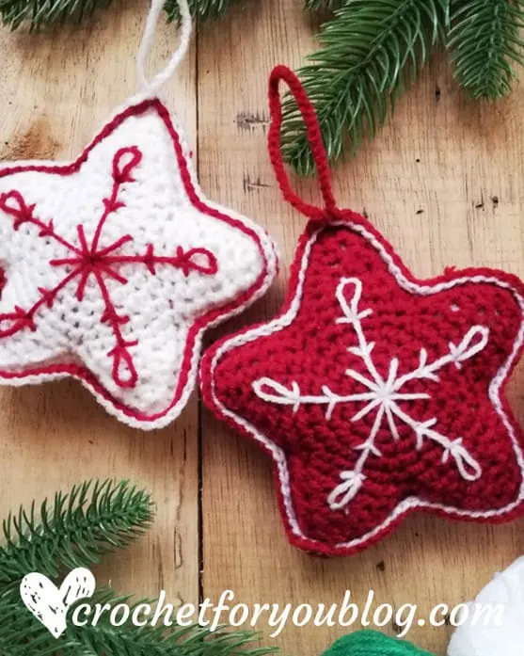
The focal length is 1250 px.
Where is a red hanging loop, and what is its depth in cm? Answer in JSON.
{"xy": [311, 139], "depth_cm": 39.6}
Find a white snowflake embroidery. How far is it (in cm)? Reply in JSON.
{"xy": [381, 396], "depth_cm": 39.1}
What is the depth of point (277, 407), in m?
0.393
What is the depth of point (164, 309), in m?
0.403
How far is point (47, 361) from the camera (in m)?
0.408
